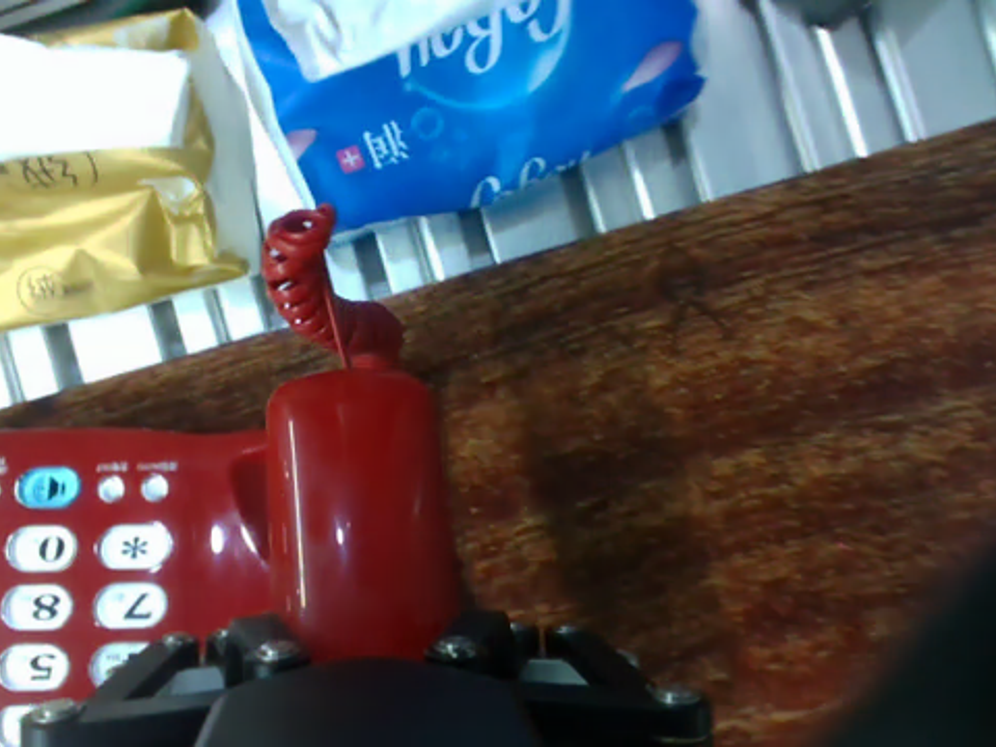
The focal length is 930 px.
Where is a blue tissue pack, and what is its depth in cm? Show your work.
Location: (482, 84)
Edges: (277, 116), (671, 116)
Size in the image = 671 − 277 = 394 px
True size ≈ 12.9 cm
Distance = focal length × true size ÷ size in the image = 930 × 12.9 ÷ 394 = 30.4 cm
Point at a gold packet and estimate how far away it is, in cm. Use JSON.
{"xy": [25, 198], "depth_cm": 30.7}
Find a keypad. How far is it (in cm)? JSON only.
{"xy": [25, 602], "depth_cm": 30.9}
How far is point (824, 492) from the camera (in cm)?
33.3
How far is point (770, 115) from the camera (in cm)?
34.2
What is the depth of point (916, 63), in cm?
34.0
